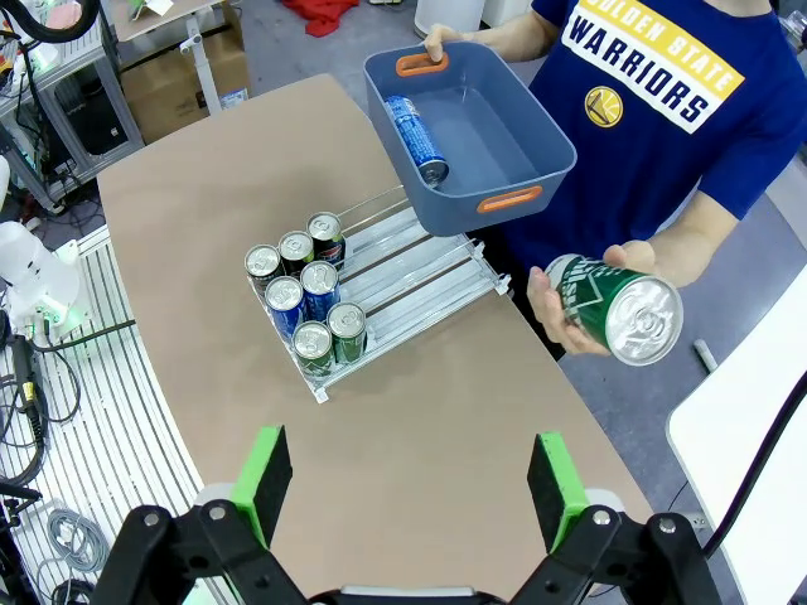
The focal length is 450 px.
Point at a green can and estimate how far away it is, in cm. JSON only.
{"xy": [346, 315], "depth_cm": 59.3}
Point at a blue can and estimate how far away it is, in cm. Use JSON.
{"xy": [433, 167], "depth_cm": 52.2}
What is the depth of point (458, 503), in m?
0.64
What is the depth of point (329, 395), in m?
0.69
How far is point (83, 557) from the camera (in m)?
0.64
